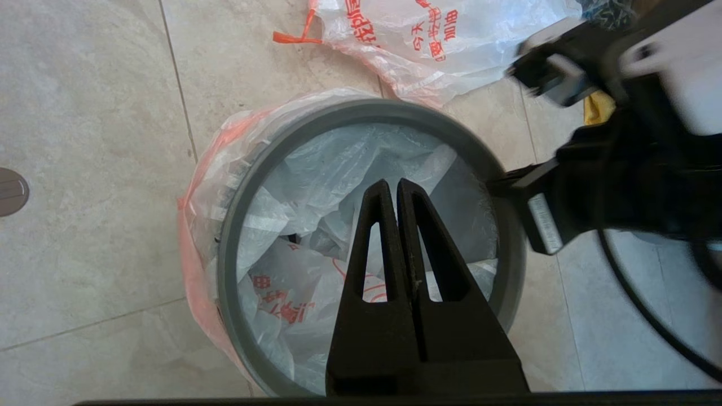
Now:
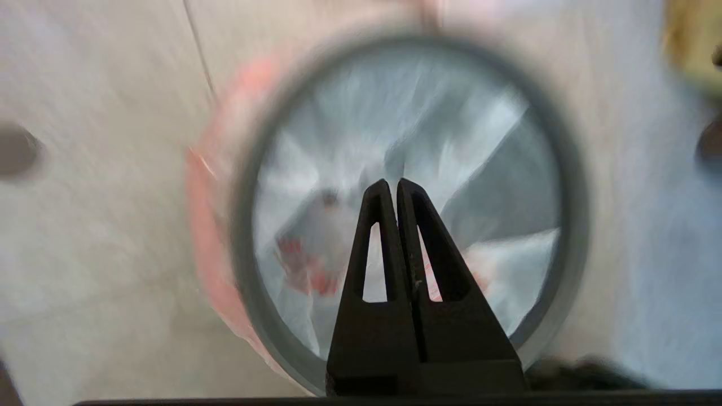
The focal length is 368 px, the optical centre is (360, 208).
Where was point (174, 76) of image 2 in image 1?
[160, 134]
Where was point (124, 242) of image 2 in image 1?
[96, 278]
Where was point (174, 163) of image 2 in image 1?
[152, 209]
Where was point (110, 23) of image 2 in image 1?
[110, 88]
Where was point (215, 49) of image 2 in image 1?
[198, 114]
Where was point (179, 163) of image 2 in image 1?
[156, 208]
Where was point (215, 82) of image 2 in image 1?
[196, 141]
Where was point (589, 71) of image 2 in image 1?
[522, 145]
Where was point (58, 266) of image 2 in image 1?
[28, 300]
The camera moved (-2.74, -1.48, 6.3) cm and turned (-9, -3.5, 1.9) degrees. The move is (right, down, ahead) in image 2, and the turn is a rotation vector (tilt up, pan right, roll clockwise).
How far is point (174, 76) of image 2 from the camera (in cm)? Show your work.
In image 1: (160, 134)
Lens distortion: small
With the camera's turn undone = (160, 134) rotated by (9, 3.5, -1.9) degrees = (177, 81)
Shift in y = 81 - 76 = 5 px, too small to triangulate
Depth ≈ 43.5 cm
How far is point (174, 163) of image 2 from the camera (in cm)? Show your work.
In image 1: (152, 209)
Lens distortion: small
With the camera's turn undone = (152, 209) rotated by (9, 3.5, -1.9) degrees = (178, 158)
Shift in y = 158 - 163 = -5 px, too small to triangulate
Depth ≈ 44.4 cm
